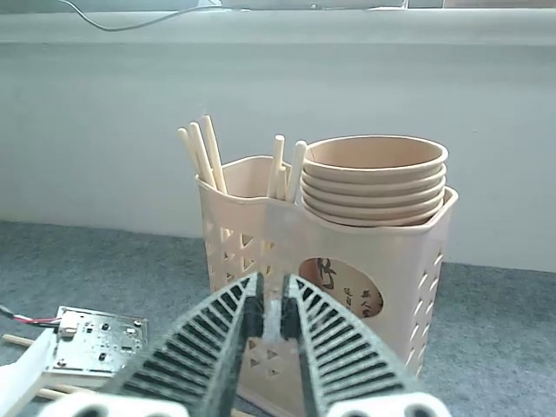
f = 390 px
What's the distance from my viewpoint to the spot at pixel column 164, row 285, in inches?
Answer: 16.7 inches.
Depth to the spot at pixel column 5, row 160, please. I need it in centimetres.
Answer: 56.3 centimetres.
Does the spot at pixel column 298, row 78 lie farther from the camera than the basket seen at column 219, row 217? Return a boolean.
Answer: True
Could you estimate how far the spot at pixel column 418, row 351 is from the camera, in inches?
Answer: 9.0 inches.
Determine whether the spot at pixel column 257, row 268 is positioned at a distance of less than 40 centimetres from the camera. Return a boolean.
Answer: True
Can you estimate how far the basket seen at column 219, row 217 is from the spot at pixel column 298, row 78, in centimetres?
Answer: 25.3 centimetres.
